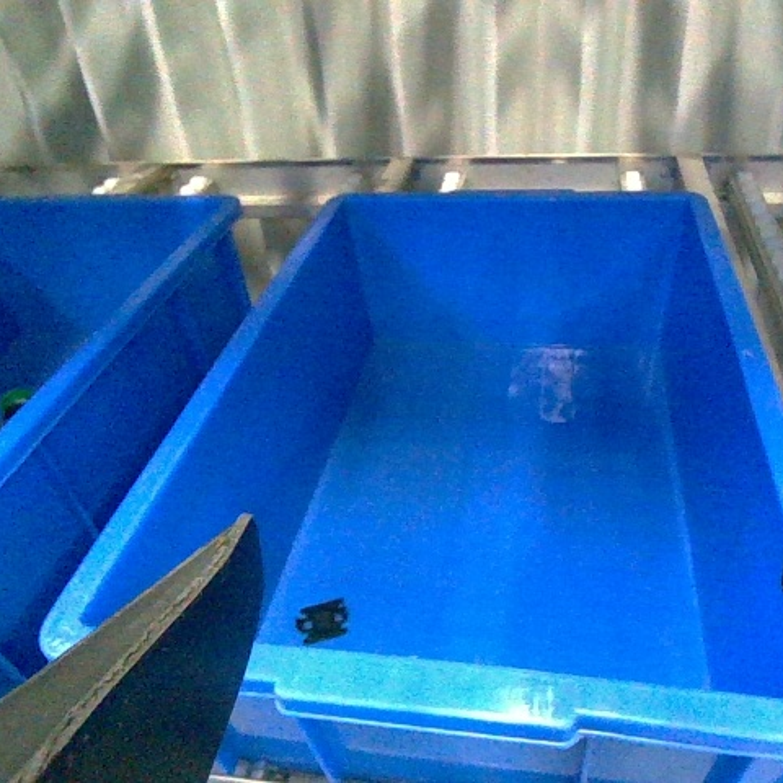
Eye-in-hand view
For alignment with the box at pixel (x=599, y=707), the direction of travel is right.
The remaining forward travel before the fingers are even with the box at pixel (x=599, y=707) is 7.6 cm.
In the wrist camera image, the vertical offset of the box at pixel (x=599, y=707) from the gripper's pointing line is 15.0 cm down.
